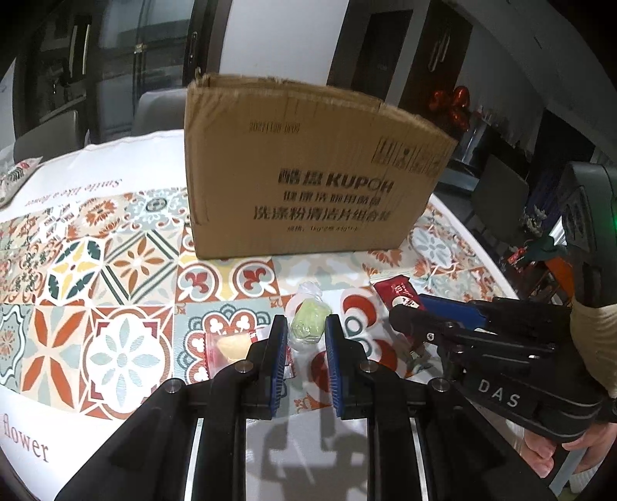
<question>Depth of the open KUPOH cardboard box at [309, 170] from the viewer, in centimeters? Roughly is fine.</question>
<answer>It's roughly 16cm from the lens.</answer>
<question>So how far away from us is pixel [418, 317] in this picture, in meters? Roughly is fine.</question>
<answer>Maybe 0.13m.</answer>
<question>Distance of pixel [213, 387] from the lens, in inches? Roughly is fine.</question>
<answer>Close to 3in.</answer>
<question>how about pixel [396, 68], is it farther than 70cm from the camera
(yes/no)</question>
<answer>Yes.</answer>
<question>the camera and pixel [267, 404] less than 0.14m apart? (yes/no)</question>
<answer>Yes.</answer>
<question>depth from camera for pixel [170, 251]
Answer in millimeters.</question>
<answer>I'd estimate 208mm.</answer>
